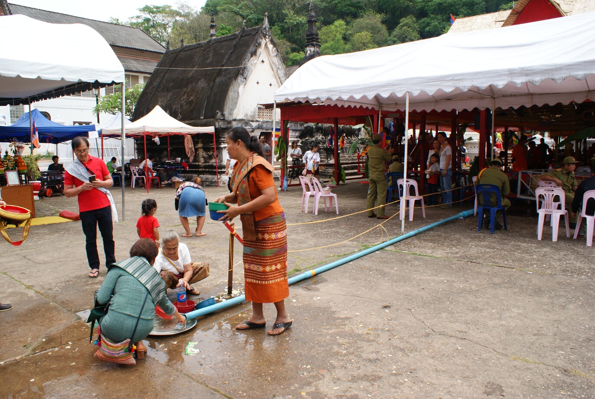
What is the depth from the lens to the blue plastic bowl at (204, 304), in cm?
381.1
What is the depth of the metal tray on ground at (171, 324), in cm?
353.9
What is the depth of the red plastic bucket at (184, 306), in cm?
385.2
